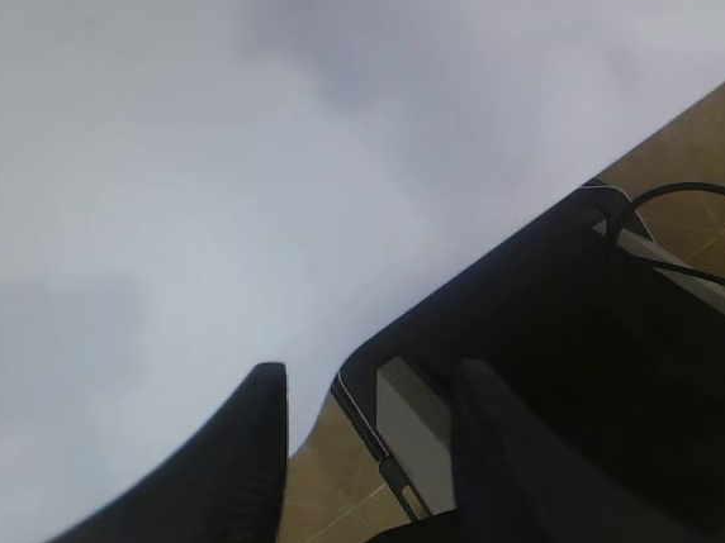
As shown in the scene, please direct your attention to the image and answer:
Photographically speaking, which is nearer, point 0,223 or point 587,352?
point 0,223

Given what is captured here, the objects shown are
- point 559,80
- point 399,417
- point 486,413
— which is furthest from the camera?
point 399,417

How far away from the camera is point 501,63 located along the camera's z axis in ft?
1.00

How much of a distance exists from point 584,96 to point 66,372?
283 mm

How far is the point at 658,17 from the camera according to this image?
312mm

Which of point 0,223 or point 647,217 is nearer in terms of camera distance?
point 0,223

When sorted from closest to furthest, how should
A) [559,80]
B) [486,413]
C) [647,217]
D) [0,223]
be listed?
[486,413], [0,223], [559,80], [647,217]

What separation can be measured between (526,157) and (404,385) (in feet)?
1.91

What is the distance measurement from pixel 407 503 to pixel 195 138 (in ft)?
2.62

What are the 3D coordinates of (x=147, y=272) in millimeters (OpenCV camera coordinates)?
(-101, 0, 294)

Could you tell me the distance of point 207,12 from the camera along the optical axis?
0.29m

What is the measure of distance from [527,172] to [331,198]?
0.10m

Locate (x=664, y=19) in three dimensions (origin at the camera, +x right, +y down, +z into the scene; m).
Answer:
(0.152, -0.127, 0.312)

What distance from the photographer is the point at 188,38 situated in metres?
0.29

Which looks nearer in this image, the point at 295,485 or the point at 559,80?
the point at 559,80

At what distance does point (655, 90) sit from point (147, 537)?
32.3 cm

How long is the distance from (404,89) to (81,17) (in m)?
0.15

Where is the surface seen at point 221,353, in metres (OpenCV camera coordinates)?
(-0.068, 0.039, 0.301)

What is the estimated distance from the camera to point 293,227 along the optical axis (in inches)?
11.81

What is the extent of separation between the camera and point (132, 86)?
11.28 inches

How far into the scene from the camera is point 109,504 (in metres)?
0.30

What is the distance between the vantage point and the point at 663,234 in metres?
1.14

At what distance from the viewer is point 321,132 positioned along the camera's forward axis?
298 millimetres
